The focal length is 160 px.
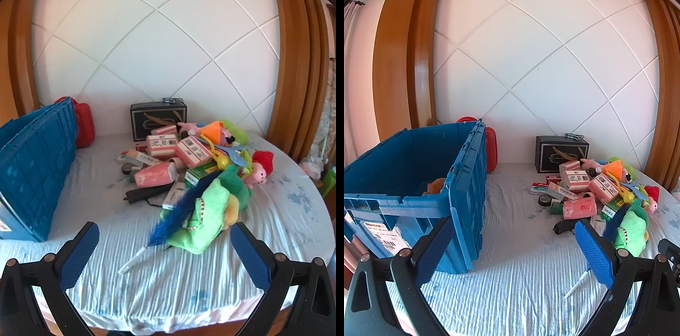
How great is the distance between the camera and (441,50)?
0.65 metres

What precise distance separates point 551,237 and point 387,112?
99.8cm

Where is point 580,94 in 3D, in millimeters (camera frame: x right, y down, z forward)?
(386, -421, 771)

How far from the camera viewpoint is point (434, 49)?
63.7 cm

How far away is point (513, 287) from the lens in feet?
1.03

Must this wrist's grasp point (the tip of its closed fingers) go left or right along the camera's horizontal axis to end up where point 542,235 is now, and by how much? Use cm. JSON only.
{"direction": "right", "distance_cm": 9.9}

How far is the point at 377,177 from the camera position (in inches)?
15.83

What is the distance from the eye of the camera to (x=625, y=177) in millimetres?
591

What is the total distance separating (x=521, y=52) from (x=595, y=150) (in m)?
0.73

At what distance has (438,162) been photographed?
713 mm

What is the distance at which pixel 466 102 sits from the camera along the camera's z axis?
2.610ft

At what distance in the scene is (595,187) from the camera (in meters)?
0.56

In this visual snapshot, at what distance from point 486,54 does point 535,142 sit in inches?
22.76

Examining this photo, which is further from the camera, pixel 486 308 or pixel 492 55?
pixel 492 55

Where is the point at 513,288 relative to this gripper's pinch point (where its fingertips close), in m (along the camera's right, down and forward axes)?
(0.003, 0.257, 0.183)

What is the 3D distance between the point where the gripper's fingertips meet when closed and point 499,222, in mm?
429

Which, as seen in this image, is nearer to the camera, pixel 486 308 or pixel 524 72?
pixel 486 308

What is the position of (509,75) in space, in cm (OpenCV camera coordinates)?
(-1.3, -48.5, 73.7)

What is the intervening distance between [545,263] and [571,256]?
0.08 meters

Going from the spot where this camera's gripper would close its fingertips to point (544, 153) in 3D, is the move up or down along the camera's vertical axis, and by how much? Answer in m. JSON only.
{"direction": "up", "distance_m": 0.111}

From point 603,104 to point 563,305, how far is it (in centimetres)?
98.5

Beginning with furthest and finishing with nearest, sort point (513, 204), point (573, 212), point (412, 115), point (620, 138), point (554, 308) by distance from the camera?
point (620, 138)
point (412, 115)
point (513, 204)
point (573, 212)
point (554, 308)

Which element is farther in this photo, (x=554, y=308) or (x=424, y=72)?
(x=424, y=72)

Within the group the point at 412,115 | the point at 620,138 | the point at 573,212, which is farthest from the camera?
the point at 620,138

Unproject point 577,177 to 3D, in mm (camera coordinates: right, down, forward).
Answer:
(268, 36, 615)

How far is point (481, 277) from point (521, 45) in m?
1.00

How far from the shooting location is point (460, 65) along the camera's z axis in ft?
2.29
